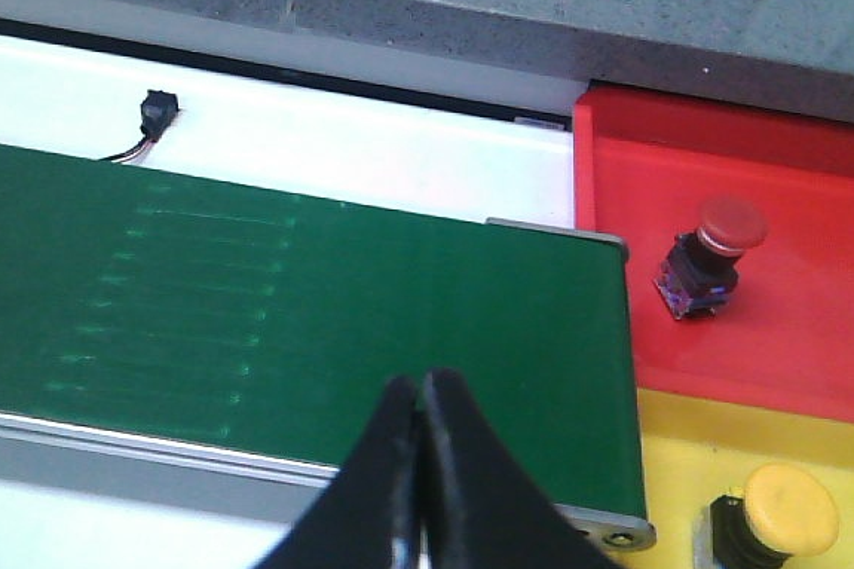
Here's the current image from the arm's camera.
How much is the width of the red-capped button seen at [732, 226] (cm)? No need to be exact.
about 4 cm
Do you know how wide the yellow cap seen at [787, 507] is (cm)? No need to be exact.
about 4 cm
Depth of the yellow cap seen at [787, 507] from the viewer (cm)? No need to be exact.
about 29 cm
